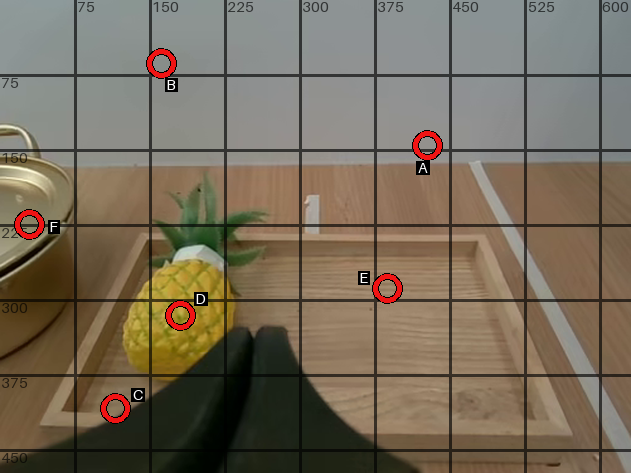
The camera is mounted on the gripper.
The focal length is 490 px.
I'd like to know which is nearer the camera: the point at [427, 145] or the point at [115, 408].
the point at [115, 408]
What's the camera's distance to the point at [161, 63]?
approximately 43.9 cm
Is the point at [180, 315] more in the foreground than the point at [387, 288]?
yes
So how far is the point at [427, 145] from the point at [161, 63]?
approximately 26.6 cm
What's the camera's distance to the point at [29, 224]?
approximately 29.8 cm
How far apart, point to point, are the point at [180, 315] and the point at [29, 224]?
approximately 12.8 cm
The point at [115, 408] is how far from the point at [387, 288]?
approximately 18.4 cm
